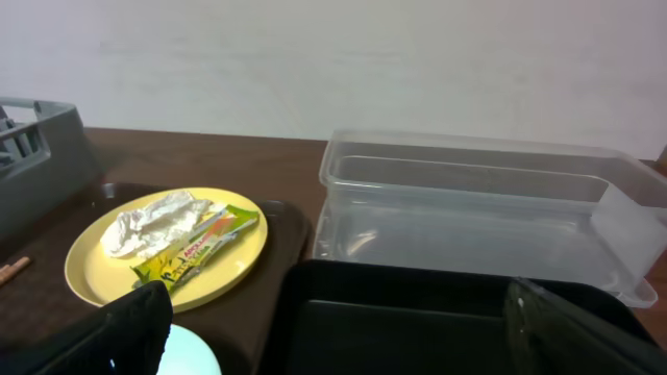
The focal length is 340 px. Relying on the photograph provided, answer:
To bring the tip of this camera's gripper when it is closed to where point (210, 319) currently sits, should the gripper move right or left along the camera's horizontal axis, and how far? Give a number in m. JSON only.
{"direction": "left", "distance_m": 0.101}

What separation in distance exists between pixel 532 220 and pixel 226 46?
509 mm

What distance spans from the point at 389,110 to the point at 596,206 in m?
0.320

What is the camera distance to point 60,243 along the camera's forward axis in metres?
0.351

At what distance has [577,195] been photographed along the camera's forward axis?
38.5cm

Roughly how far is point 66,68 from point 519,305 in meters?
0.747

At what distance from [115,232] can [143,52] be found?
361mm

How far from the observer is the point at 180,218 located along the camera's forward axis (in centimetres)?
36.9

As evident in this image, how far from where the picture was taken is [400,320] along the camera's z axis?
28.7 cm

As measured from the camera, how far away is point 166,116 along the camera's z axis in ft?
2.006

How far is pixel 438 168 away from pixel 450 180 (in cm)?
2.3

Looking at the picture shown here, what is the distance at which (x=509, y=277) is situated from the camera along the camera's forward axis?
0.285m

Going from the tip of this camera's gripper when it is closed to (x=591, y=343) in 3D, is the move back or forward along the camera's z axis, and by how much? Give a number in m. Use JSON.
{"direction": "back", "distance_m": 0.030}

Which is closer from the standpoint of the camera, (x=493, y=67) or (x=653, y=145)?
(x=493, y=67)

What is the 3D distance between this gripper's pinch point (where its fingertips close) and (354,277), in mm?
206

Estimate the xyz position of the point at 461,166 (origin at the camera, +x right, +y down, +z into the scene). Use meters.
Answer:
(0.152, -0.023, 0.392)

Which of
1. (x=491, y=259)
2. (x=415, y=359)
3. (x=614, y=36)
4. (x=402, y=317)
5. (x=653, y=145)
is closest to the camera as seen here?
(x=415, y=359)

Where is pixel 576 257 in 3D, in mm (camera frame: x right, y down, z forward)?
(259, 75, 351)

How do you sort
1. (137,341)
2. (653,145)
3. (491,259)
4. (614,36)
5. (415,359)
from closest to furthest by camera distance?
(137,341)
(415,359)
(491,259)
(614,36)
(653,145)

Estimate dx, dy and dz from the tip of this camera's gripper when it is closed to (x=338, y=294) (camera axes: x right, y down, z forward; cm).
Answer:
(0.7, 6.2, 20.7)

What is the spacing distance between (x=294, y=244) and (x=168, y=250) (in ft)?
0.410

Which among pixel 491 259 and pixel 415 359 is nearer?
pixel 415 359

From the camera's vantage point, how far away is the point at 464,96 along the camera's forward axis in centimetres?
55.4

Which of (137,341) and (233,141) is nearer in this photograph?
(137,341)

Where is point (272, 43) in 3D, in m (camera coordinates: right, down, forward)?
(-0.092, -0.227, 0.536)

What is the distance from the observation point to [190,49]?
0.551m

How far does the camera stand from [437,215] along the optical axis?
386 mm
